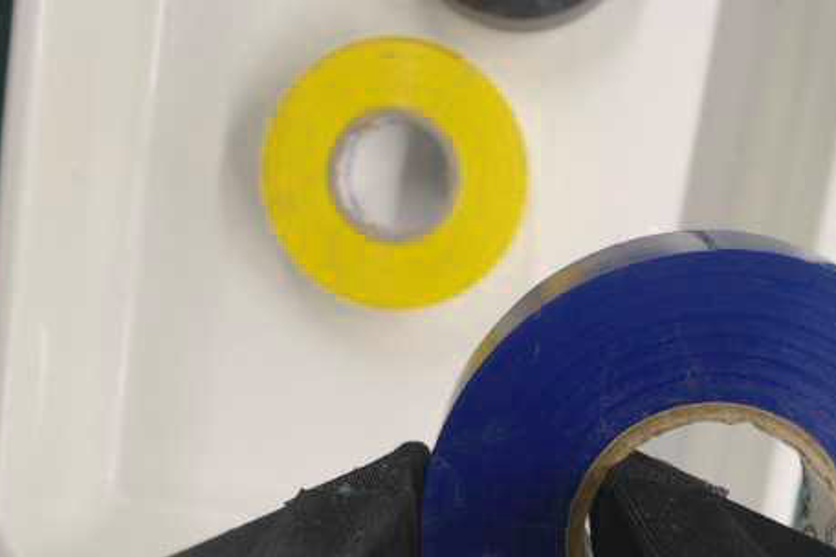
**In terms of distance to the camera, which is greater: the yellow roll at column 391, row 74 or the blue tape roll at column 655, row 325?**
I'd go with the yellow roll.

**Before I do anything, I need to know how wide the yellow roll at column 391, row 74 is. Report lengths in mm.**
That'd be about 73 millimeters.

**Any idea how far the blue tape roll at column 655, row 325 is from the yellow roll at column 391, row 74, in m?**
Roughly 0.207 meters.

